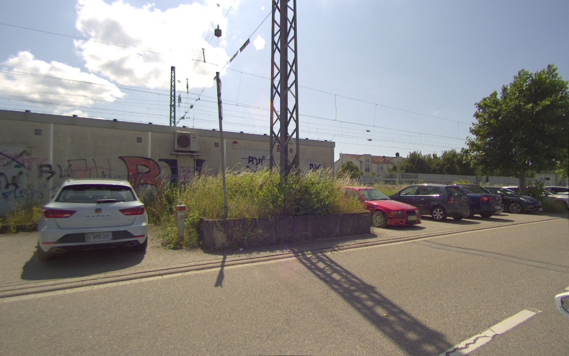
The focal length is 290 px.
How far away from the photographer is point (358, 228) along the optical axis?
26.7 ft

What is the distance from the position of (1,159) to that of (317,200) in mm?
10102

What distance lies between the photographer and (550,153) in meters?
17.2

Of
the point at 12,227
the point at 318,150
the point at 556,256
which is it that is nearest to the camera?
the point at 556,256

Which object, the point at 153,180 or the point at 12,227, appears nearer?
the point at 12,227

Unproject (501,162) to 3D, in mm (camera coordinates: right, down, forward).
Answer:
(13872, -1114, 18826)

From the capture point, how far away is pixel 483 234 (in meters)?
8.68

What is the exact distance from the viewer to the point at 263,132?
543 inches

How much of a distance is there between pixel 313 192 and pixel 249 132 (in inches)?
269

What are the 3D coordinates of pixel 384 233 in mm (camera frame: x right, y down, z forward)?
(2754, 1438, 8198)

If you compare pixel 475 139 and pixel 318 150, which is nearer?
pixel 318 150

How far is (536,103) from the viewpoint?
16420 millimetres

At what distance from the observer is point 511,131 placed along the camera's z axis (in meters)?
17.9

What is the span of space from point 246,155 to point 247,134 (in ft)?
2.99

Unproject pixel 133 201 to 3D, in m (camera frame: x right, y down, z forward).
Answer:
(-2.82, 0.39, 5.37)

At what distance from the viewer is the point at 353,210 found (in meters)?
8.07

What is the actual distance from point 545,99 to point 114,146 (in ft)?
71.3

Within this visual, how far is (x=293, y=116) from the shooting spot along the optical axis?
8265mm

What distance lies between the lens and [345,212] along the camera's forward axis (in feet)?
25.9

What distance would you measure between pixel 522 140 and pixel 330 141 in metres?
11.8

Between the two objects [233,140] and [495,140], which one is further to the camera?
[495,140]

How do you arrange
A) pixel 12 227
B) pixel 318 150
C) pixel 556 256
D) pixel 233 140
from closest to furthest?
pixel 556 256 < pixel 12 227 < pixel 233 140 < pixel 318 150

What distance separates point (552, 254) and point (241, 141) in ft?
35.8
